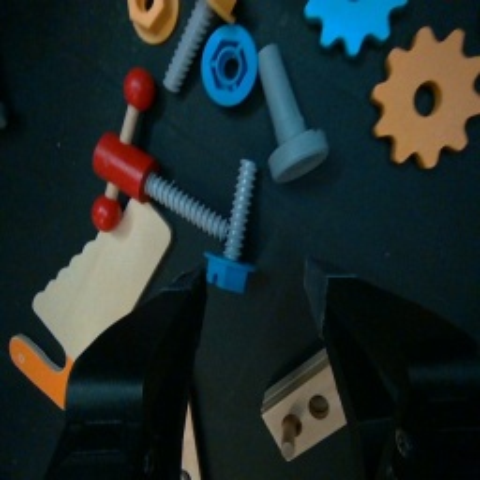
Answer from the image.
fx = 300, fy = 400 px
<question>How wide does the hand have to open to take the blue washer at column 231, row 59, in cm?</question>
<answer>Approx. 3.4cm</answer>
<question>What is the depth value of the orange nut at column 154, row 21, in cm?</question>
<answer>Approx. 17.9cm</answer>
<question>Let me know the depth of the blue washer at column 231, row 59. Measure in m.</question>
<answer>Approx. 0.176m</answer>
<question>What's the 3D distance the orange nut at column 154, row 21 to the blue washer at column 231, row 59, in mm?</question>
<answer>Approx. 51mm</answer>
